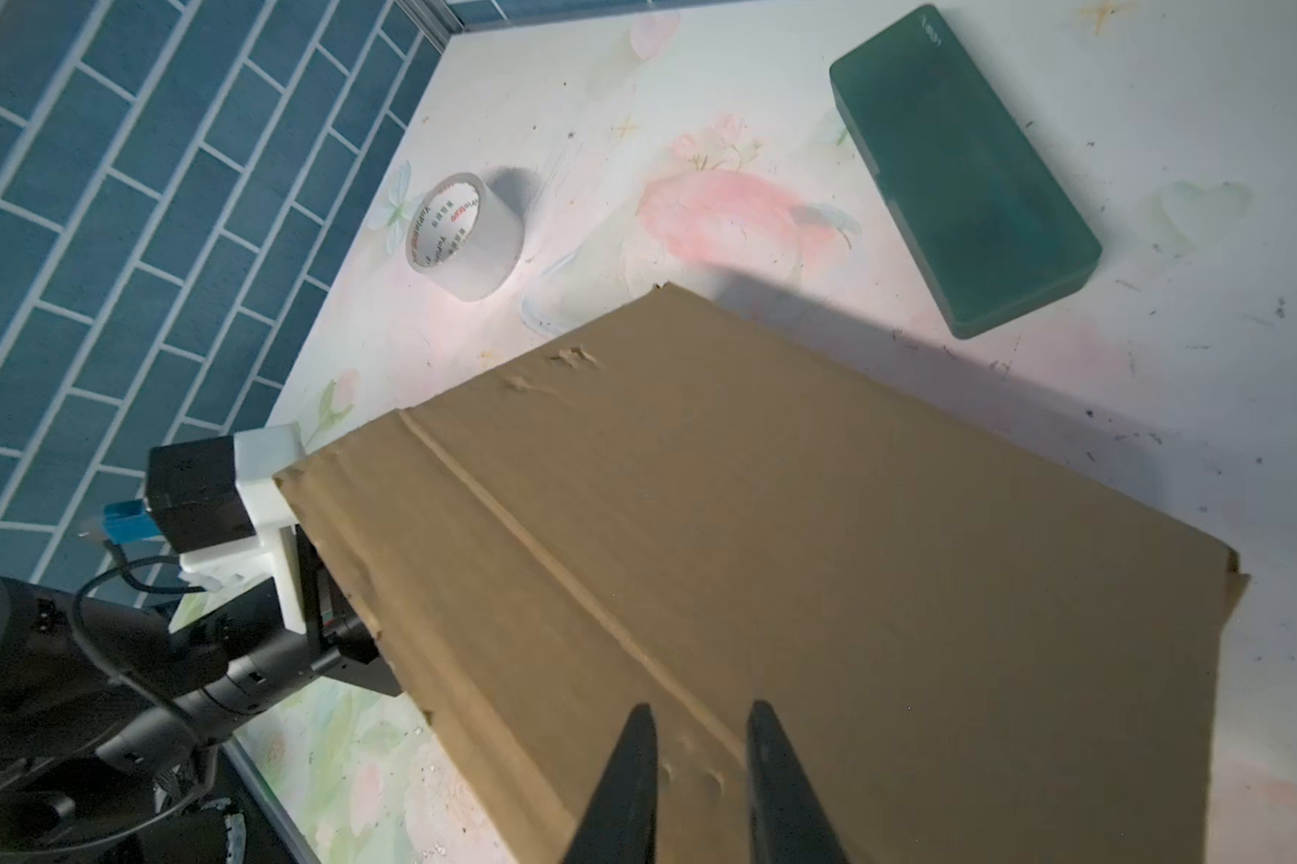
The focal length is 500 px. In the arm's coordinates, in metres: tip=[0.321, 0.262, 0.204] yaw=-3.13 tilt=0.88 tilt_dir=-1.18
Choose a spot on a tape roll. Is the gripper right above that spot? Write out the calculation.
Tape roll: at (464, 245)
Where the gripper would land: (768, 695)
Error right in the image ≈ -0.262 m
Error up in the image ≈ 0.296 m
Image right, in the arm's axes = (cos(yaw), sin(yaw)) = (cos(-3.13), sin(-3.13)) = (-1.000, -0.012)
Image up, in the arm's axes = (-sin(yaw), cos(yaw)) = (0.012, -1.000)
Move = error right * image right + error up * image up = -0.262 * (-1.000, -0.012) + 0.296 * (0.012, -1.000) = (0.266, -0.293) m
New position = tip + move = (0.321, 0.262) + (0.266, -0.293) = (0.587, -0.031) m
Length of the move = sqrt(0.266^2 + (-0.293)^2) = 0.396 m
Lined up (within 0.02 m)? 0.396 >= 0.02, so no
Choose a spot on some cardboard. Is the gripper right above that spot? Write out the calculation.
Cardboard: at (674, 520)
Where the gripper would land: (768, 695)
Error right in the image ≈ -0.035 m
Error up in the image ≈ 0.051 m
Image right, in the arm's axes = (cos(yaw), sin(yaw)) = (cos(-3.13), sin(-3.13)) = (-1.000, -0.012)
Image up, in the arm's axes = (-sin(yaw), cos(yaw)) = (0.012, -1.000)
Move = error right * image right + error up * image up = -0.035 * (-1.000, -0.012) + 0.051 * (0.012, -1.000) = (0.036, -0.051) m
New position = tip + move = (0.321, 0.262) + (0.036, -0.051) = (0.357, 0.211) m
Length of the move = sqrt(0.036^2 + (-0.051)^2) = 0.062 m
Lined up (within 0.02 m)? 0.062 >= 0.02, so no
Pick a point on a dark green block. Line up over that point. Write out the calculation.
Dark green block: at (1001, 242)
Where the gripper would land: (768, 695)
Error right in the image ≈ 0.105 m
Error up in the image ≈ 0.192 m
Image right, in the arm's axes = (cos(yaw), sin(yaw)) = (cos(-3.13), sin(-3.13)) = (-1.000, -0.012)
Image up, in the arm's axes = (-sin(yaw), cos(yaw)) = (0.012, -1.000)
Move = error right * image right + error up * image up = 0.105 * (-1.000, -0.012) + 0.192 * (0.012, -1.000) = (-0.103, -0.193) m
New position = tip + move = (0.321, 0.262) + (-0.103, -0.193) = (0.218, 0.069) m
Length of the move = sqrt((-0.103)^2 + (-0.193)^2) = 0.219 m
Lined up before moving (within 0.02 m)? 0.219 >= 0.02, so no
